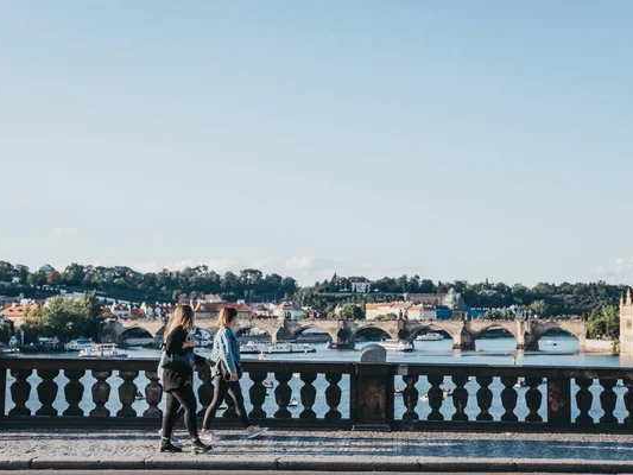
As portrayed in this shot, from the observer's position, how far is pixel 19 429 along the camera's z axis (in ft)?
43.3

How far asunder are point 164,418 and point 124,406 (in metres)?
1.95

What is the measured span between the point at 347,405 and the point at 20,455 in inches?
1360

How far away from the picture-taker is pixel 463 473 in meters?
10.8

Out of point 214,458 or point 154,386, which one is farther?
point 154,386

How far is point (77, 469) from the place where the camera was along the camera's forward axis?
10.8 meters

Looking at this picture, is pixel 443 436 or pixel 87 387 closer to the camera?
pixel 443 436

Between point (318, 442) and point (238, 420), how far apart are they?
4.52ft

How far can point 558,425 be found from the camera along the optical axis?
1327 cm

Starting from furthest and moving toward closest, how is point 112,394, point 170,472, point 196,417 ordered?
point 112,394
point 196,417
point 170,472

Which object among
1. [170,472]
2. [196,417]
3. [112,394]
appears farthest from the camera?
[112,394]

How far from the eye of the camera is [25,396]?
44.6 feet

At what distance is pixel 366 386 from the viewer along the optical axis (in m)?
13.2

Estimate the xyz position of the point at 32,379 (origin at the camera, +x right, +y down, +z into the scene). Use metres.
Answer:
(-19.86, 9.94, 74.61)

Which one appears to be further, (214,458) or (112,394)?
(112,394)

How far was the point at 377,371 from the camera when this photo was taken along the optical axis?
13.3 metres

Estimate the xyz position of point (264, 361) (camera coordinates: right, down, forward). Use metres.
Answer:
(-0.66, 1.56, 13.38)

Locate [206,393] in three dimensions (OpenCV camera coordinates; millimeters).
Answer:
(-1431, 2024, 13783)

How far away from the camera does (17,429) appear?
13.2 meters

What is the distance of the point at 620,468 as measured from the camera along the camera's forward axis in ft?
35.6

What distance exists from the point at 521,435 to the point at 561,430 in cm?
56

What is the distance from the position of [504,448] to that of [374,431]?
5.93 ft

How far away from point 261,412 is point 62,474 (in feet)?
11.4
